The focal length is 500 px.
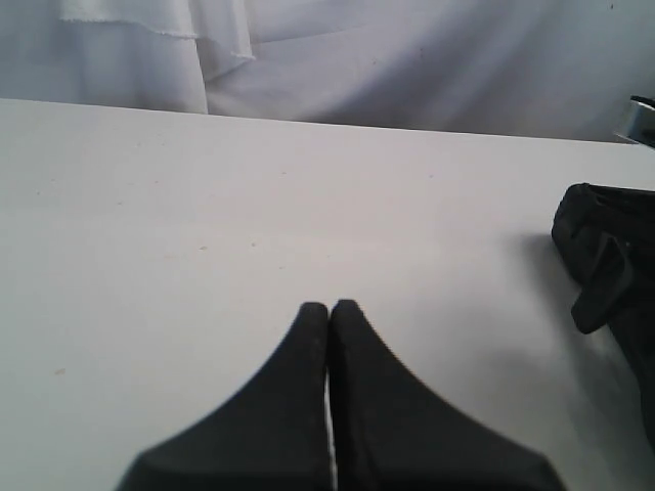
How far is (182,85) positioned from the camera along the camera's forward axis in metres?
0.83

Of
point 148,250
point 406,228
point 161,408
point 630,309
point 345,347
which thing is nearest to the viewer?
point 345,347

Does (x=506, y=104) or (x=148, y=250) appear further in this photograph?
(x=506, y=104)

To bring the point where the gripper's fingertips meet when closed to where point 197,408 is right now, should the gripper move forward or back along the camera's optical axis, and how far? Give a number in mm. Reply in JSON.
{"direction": "forward", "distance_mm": 186}

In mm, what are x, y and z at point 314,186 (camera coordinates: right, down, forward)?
(-12, -39, 539)

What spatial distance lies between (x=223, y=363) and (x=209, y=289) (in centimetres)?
7.6

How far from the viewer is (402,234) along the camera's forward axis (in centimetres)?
46.9

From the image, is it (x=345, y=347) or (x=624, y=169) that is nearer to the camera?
(x=345, y=347)

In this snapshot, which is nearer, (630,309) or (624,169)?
(630,309)

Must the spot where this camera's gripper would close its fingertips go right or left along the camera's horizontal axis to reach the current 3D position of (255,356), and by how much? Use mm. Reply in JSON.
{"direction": "left", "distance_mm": 49}

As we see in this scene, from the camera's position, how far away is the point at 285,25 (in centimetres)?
82.9

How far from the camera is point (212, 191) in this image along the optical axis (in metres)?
0.52

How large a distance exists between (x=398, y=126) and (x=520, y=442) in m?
0.66

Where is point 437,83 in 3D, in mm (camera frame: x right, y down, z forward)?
(186, -233, 843)

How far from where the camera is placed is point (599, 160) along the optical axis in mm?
619

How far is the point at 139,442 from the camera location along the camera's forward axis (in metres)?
0.29

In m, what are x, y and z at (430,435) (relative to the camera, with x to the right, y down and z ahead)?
(0.013, 0.026, 0.063)

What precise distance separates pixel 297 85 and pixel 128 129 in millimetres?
330

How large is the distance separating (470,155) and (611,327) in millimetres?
307

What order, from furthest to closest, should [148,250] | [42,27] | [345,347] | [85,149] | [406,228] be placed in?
[42,27]
[85,149]
[406,228]
[148,250]
[345,347]

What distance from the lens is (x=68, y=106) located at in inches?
27.22

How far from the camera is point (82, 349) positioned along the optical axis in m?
0.34

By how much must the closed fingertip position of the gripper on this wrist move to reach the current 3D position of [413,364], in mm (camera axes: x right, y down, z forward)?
(58, 64, 221)

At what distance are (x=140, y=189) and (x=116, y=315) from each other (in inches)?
7.30

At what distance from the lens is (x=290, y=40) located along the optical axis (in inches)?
33.05

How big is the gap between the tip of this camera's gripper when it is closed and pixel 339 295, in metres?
0.28

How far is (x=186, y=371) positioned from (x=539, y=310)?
0.27m
